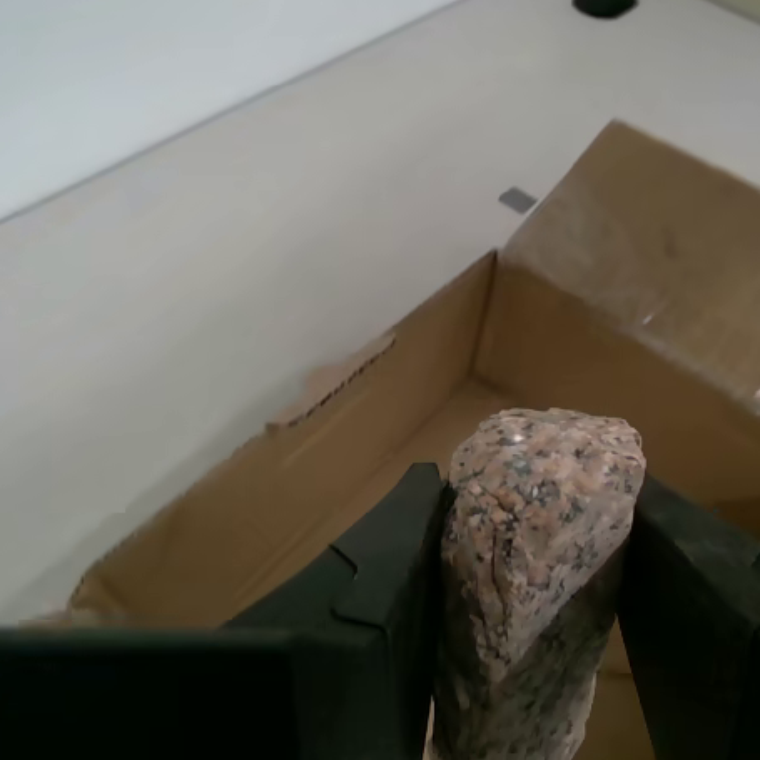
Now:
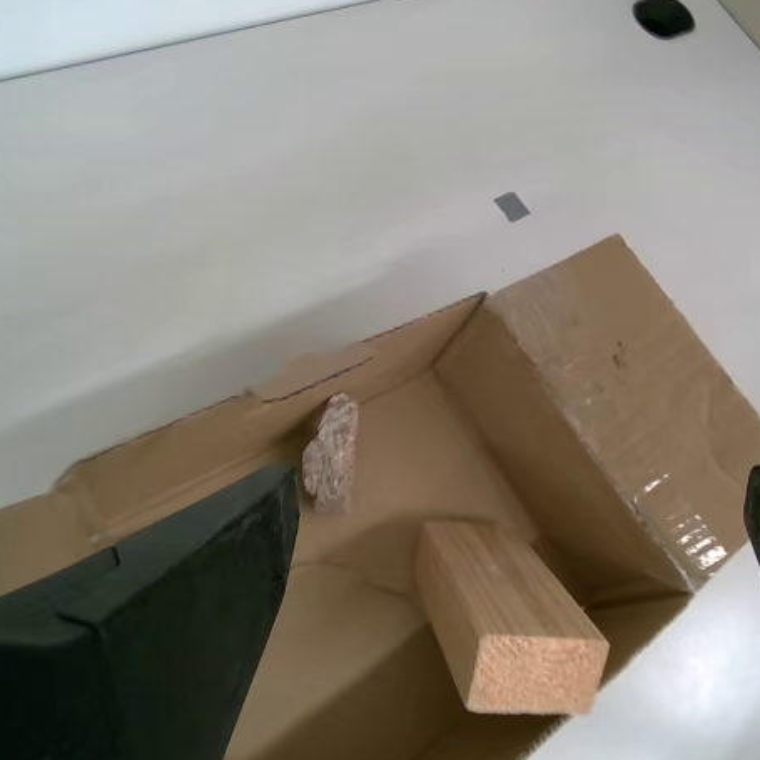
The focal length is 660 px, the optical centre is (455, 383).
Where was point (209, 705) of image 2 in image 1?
on the gripper
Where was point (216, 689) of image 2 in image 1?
on the gripper
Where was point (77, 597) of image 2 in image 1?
on the gripper
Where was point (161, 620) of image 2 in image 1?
on the gripper
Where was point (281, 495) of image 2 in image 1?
on the gripper
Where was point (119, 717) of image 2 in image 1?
on the gripper
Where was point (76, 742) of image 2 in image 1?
on the gripper
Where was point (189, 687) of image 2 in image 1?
on the gripper
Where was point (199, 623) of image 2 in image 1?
on the gripper
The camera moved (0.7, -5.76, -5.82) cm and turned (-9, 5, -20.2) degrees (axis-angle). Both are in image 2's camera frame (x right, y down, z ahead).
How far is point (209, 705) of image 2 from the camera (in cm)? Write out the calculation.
Match in image 1: it moves with the camera, so can't triangulate
Estimated depth ≈ 7.8 cm
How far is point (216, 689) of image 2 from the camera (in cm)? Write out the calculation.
Match in image 1: it moves with the camera, so can't triangulate
Estimated depth ≈ 8.0 cm
